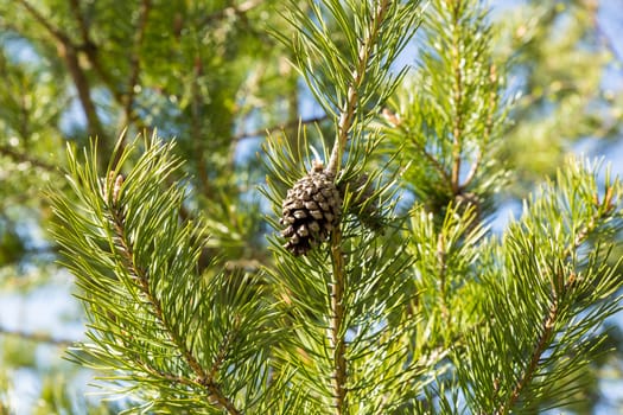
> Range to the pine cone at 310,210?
54.5cm
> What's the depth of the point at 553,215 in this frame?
65.9cm
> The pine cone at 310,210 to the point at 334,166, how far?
4.2cm
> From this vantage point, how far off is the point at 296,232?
55.3cm
